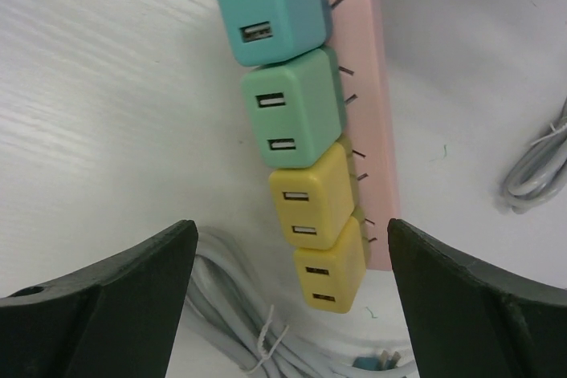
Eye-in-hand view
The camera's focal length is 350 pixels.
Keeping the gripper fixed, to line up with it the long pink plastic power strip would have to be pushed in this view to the left.
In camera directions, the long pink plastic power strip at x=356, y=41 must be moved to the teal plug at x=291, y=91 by 0.027 m left, 0.027 m down and 0.022 m back.
